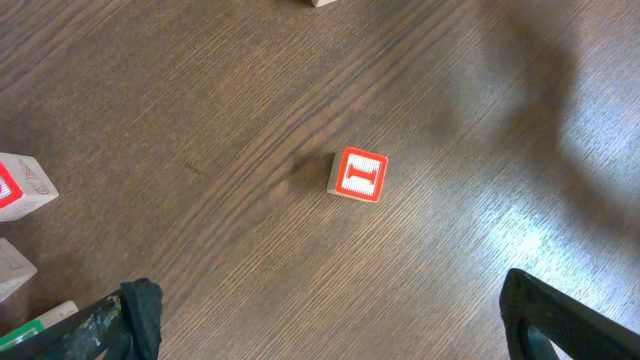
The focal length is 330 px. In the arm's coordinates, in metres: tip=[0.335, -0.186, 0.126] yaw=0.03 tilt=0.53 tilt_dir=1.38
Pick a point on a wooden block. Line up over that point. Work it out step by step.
Wooden block: pixel (18, 270)
Spot straight below the gripper: (294, 240)
Error right in the picture ≈ -0.167 m
Error up in the picture ≈ -0.016 m
Picture right, in the arm's axes = (cos(yaw), sin(yaw)) = (cos(0.03), sin(0.03)) = (1.000, 0.030)
Picture up, in the arm's axes = (-sin(yaw), cos(yaw)) = (-0.030, 1.000)
Move = error right * picture right + error up * picture up = -0.167 * (1.000, 0.030) + (-0.016) * (-0.030, 1.000) = (-0.167, -0.021) m
New position = tip + move = (0.335, -0.186) + (-0.167, -0.021) = (0.168, -0.207) m
Distance to move = sqrt((-0.167)^2 + (-0.021)^2) = 0.168 m
Lined up before moving (within 0.02 m)? 0.168 >= 0.02, so no
